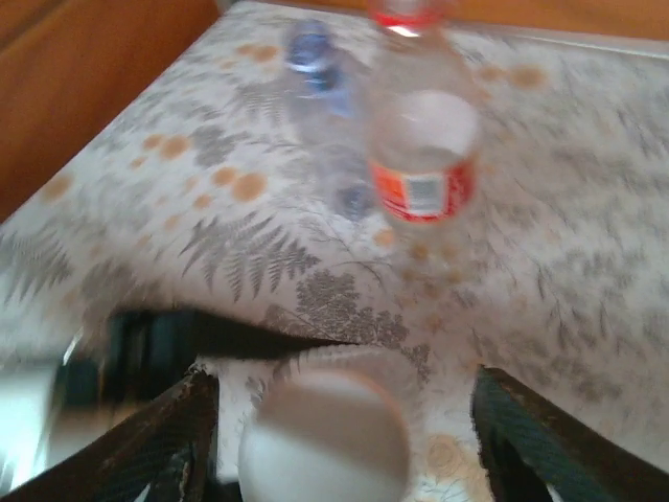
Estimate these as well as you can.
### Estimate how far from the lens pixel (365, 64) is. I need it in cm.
about 52.3 cm

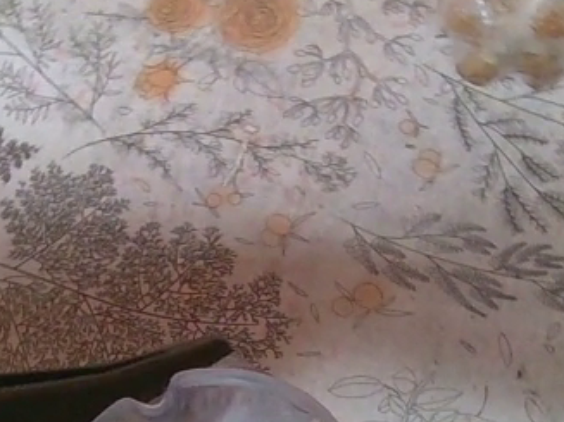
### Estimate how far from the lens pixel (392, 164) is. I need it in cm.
about 29.3 cm

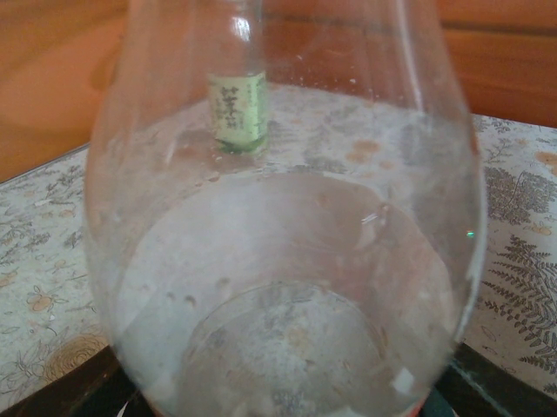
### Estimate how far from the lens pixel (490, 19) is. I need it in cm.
about 53.1 cm

